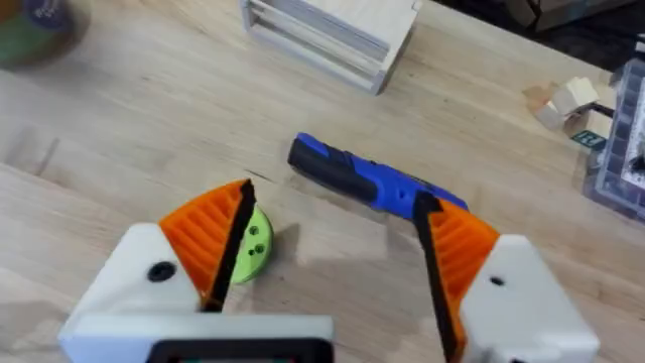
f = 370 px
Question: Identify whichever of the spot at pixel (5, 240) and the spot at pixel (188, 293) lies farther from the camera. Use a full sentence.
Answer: When the spot at pixel (5, 240) and the spot at pixel (188, 293) are compared by camera distance, the farther is the spot at pixel (5, 240).

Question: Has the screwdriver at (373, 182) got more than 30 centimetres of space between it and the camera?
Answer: Yes

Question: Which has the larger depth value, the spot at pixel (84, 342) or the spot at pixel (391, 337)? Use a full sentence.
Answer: Of the spot at pixel (84, 342) and the spot at pixel (391, 337), the one with the larger depth is the spot at pixel (391, 337).

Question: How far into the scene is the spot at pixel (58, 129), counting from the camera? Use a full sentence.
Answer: Seen from the camera, the spot at pixel (58, 129) lies at a depth of 40.1 centimetres.

